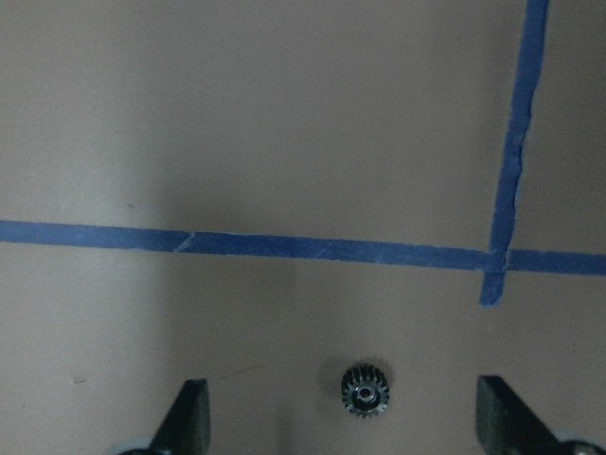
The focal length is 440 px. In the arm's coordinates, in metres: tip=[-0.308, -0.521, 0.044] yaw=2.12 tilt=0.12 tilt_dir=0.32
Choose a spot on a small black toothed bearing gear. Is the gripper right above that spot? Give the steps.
Small black toothed bearing gear: pixel (365, 389)
Going straight down, the gripper lands at: (334, 326)
Error right in the image ≈ 0.015 m
Error up in the image ≈ -0.031 m
Image right, in the arm's axes = (cos(yaw), sin(yaw)) = (cos(2.12), sin(2.12)) = (-0.522, 0.853)
Image up, in the arm's axes = (-sin(yaw), cos(yaw)) = (-0.853, -0.522)
Move = error right × image right + error up × image up = 0.015 × (-0.522, 0.853) + (-0.031) × (-0.853, -0.522) = (0.019, 0.029) m
New position = tip + move = (-0.308, -0.521) + (0.019, 0.029) = (-0.289, -0.492) m
Length of the move = √(0.019² + 0.029²) = 0.035 m
Lined up (within 0.02 m)? 0.035 ≥ 0.02, so no
